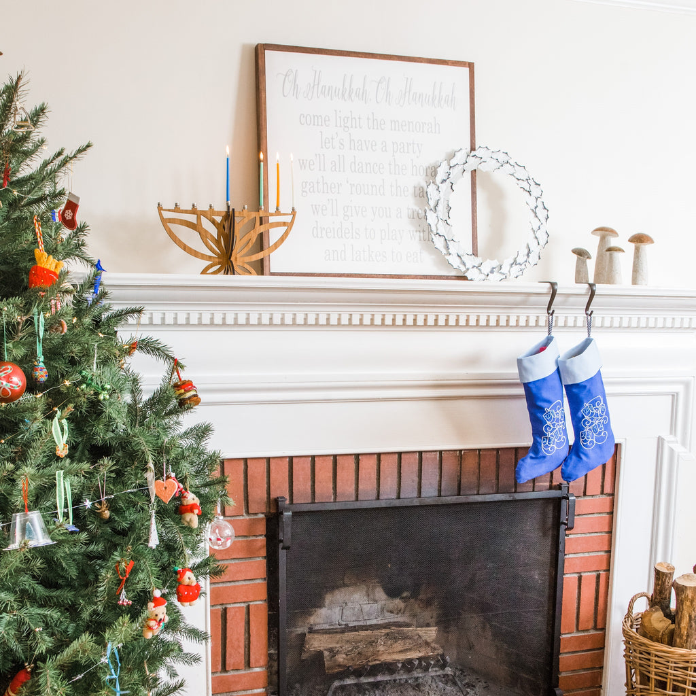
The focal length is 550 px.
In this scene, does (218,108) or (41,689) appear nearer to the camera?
(41,689)

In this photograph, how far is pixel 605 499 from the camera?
155 centimetres

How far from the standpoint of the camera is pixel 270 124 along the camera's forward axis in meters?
1.41

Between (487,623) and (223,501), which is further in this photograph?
(487,623)

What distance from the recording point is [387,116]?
1.48 meters

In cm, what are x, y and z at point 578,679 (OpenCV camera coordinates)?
(65, 94, 157)

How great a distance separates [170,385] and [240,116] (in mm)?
765

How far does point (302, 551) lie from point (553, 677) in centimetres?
80

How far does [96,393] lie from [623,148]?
5.16 feet

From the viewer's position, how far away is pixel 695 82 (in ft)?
5.49

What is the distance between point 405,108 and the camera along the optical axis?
1489 millimetres

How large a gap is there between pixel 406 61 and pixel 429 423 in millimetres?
966

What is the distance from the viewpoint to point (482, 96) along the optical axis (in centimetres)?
155

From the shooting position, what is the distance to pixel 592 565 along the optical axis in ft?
5.10

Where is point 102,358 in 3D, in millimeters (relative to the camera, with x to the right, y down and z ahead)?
(-399, 17, 904)

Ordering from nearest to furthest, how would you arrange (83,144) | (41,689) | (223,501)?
(41,689)
(223,501)
(83,144)

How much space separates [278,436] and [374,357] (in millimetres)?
306

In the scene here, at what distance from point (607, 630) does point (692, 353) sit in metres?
0.82

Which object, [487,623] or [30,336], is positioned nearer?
[30,336]

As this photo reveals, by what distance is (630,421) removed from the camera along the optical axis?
1.53 m

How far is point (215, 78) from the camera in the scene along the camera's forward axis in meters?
1.40

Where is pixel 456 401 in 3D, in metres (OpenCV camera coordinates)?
(0.28, 0.14, 1.43)

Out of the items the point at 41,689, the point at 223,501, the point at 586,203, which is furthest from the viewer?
the point at 586,203
